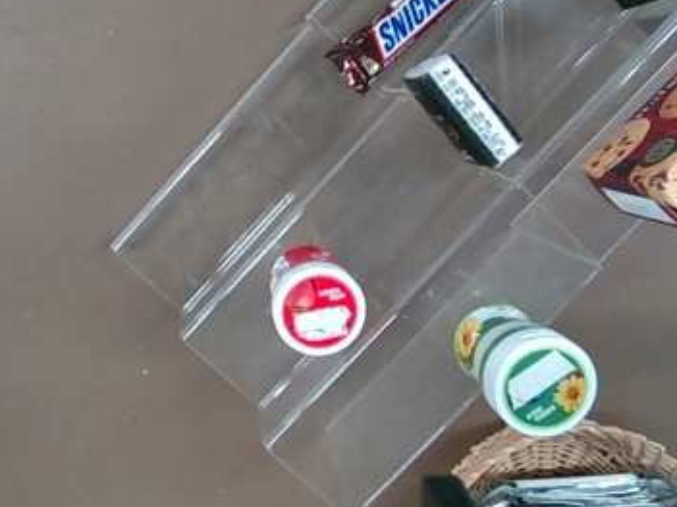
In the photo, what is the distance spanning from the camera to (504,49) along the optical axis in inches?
23.29

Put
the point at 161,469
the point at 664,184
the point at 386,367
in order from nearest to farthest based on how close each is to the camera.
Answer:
1. the point at 664,184
2. the point at 386,367
3. the point at 161,469

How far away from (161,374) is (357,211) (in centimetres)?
20.4

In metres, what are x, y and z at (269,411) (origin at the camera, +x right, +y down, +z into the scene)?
(-0.053, 0.120, 0.583)

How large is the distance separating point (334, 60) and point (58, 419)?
356 millimetres

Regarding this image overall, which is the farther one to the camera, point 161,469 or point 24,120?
point 161,469

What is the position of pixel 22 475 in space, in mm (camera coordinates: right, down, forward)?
(-256, 180, 608)

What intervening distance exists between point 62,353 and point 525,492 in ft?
1.228

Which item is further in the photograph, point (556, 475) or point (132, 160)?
point (556, 475)

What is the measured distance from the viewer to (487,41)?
23.12 inches

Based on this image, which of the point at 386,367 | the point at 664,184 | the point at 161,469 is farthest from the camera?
the point at 161,469

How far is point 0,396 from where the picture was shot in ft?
1.949

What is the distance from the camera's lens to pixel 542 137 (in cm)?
57.7

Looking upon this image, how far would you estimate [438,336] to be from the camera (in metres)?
0.525

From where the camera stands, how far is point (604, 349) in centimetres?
64.4

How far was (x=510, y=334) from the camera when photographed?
0.399 metres

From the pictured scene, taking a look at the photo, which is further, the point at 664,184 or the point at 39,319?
the point at 39,319

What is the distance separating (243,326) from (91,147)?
0.591ft

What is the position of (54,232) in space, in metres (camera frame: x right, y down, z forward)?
(-0.220, -0.016, 0.575)

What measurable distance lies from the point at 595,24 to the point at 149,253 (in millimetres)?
380

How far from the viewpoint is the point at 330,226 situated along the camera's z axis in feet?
1.972

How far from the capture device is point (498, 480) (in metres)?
0.632

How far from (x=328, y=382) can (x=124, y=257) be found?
0.610 feet
